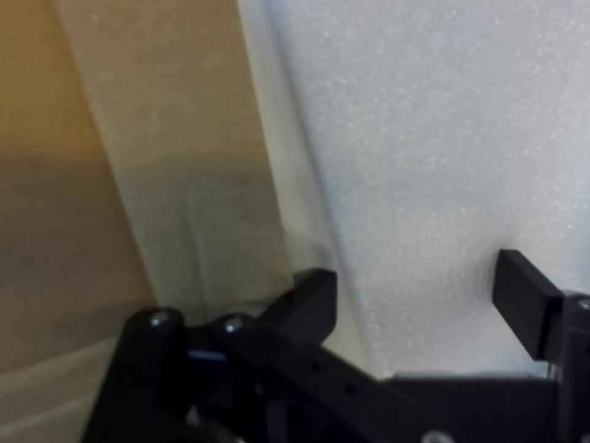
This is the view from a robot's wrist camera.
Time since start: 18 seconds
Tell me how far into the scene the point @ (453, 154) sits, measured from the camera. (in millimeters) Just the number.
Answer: 147
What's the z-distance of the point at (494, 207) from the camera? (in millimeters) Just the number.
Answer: 159
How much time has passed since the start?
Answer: 18 seconds have passed since the start.
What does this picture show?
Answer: A black robot gripper is in front of a white, foam-like surface with brown, cardboard-like material beside it.
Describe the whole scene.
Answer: A black gripper with visible screws reaches in from the bottom of the photo, with its two jaws apart. Behind it, a white, slightly sparkly surface fills the right side, and brown material that looks like cardboard fills the left. The view is close up and somewhat blurry.
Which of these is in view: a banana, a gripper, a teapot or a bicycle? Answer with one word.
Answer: Gripper
